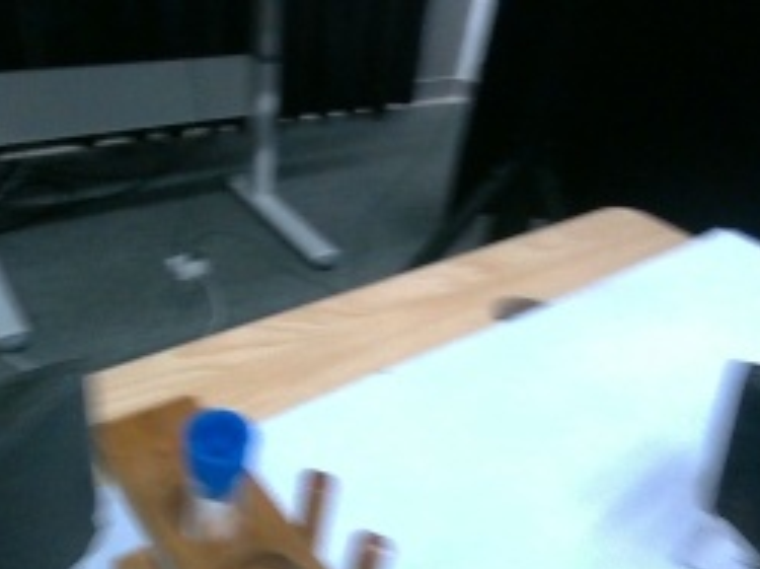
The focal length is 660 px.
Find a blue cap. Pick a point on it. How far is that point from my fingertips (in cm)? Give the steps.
Where the fingertips would meet: pixel (399, 409), depth ≈ 11.4 cm
Blue cap: pixel (220, 430), depth ≈ 15.9 cm
Forward = object depth - fingertip depth = 15.9 - 11.4 = 4.5 cm
Right of the fingertips ≈ -3.9 cm
Down from the fingertips ≈ 0.8 cm
Distance = √(forward² + right² + down²) = √(4.5² + (-3.9)² + 0.8²) = 6.0 cm
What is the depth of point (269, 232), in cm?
176.4
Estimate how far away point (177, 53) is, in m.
1.94
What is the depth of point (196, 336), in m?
1.39
